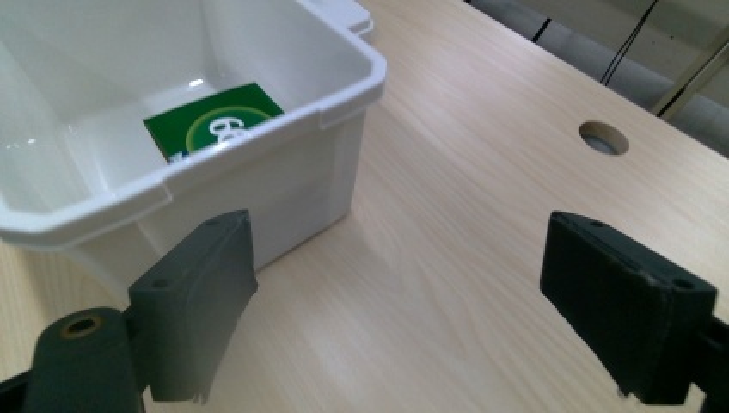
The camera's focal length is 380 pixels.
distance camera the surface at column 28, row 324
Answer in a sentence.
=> Judging by eye, the surface at column 28, row 324 is 22.4 centimetres from the camera.
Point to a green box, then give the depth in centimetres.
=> column 214, row 124, 22.4 centimetres
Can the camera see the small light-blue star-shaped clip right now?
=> No
